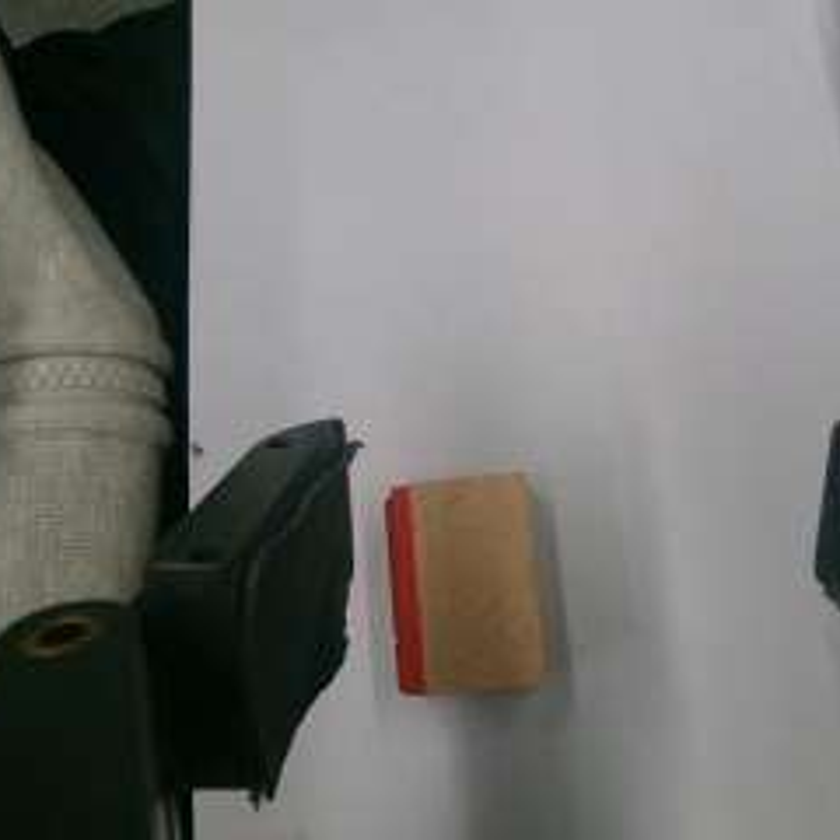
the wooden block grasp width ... 2.3 centimeters
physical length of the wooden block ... 3.4 centimeters
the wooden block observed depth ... 12.4 centimeters
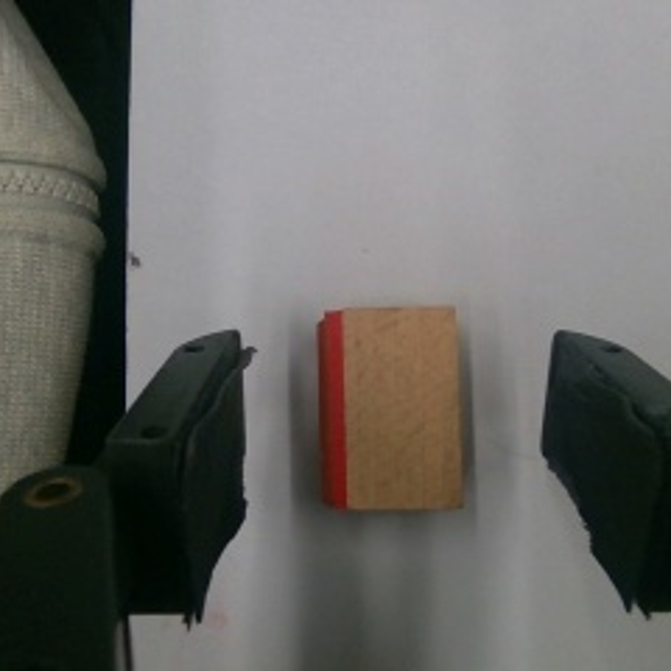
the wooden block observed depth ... 10.3 centimeters
